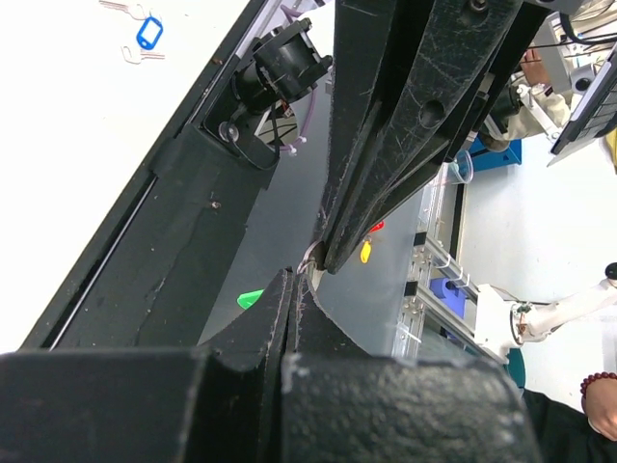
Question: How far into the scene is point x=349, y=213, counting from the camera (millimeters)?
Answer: ~157mm.

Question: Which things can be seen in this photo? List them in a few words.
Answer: Black gripper, white tabletop, coloured tags, metal rings, robotic equipment, a person's hand

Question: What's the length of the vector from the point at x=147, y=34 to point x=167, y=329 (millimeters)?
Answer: ~357mm.

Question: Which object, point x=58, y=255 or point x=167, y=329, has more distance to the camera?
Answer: Point x=167, y=329.

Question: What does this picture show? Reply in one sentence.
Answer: A black gripper is held over the edge of a white table with a blue tag and metal rings on it, with coloured tags, robotic equipment and a person's beaded wrist also in view.

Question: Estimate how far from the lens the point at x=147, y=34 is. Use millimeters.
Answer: ~462mm.

